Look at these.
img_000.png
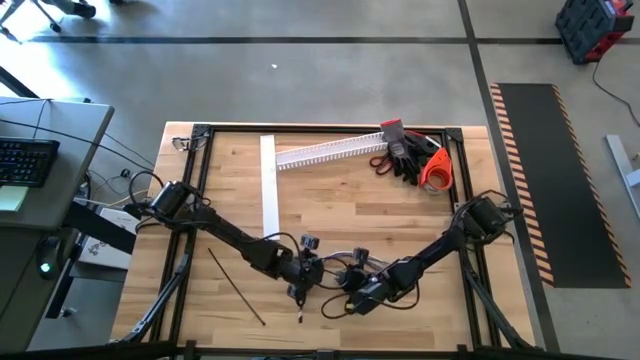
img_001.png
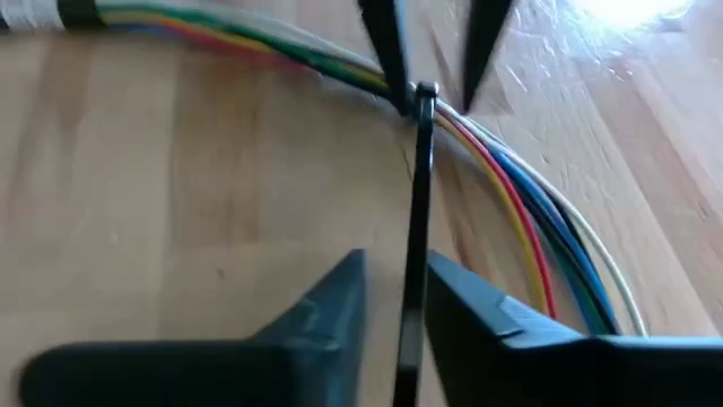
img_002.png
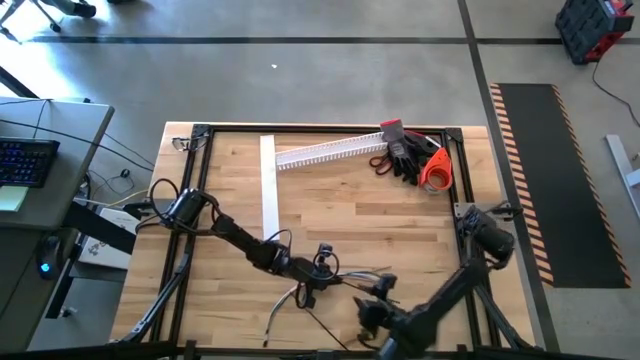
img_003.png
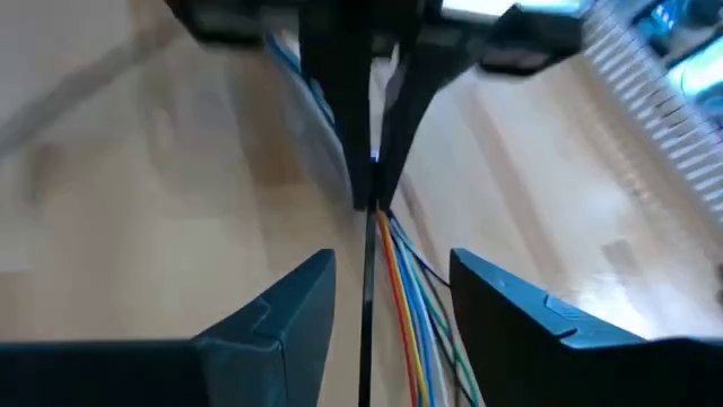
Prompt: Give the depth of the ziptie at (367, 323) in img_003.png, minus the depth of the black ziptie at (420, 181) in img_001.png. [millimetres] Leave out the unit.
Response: 57

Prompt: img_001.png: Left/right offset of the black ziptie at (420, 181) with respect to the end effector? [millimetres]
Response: 8 to the right

